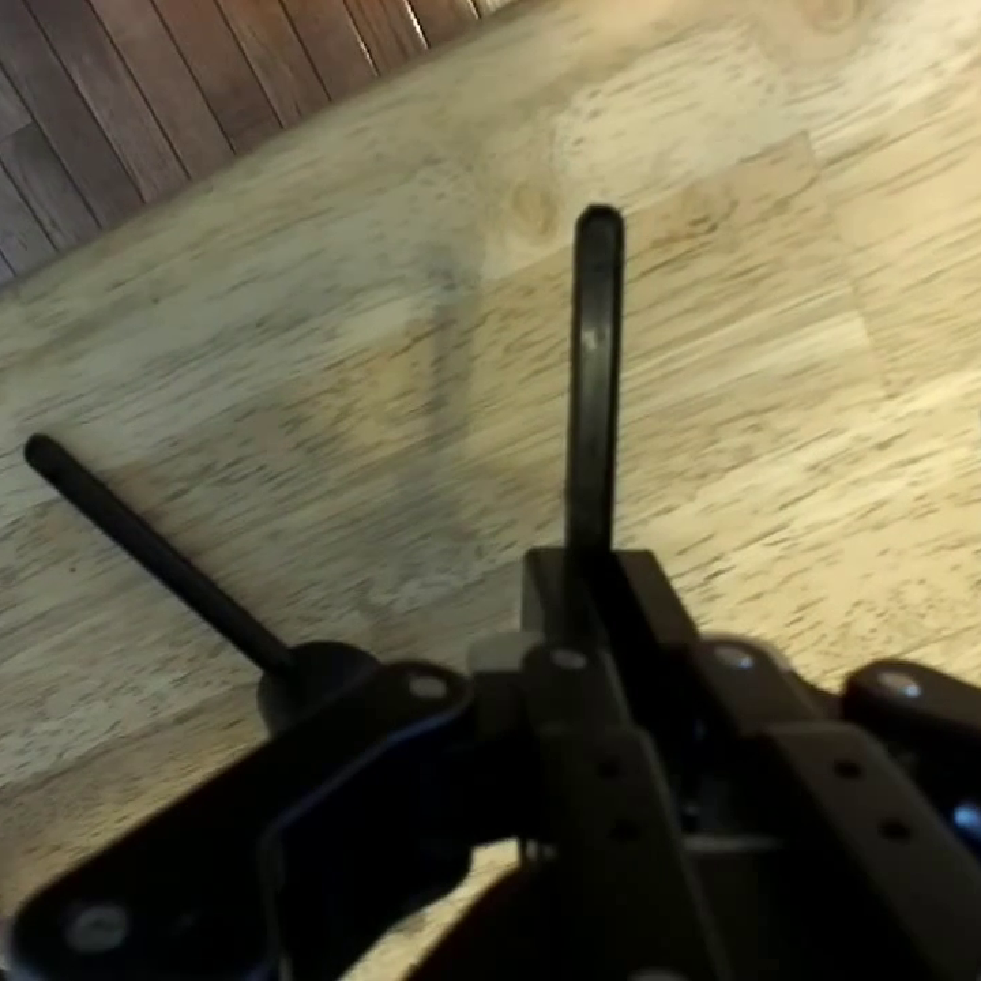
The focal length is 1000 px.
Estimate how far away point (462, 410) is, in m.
0.224
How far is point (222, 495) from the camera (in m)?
0.232
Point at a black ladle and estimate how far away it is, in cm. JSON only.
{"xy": [596, 383], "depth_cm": 16.3}
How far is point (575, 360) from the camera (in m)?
0.164
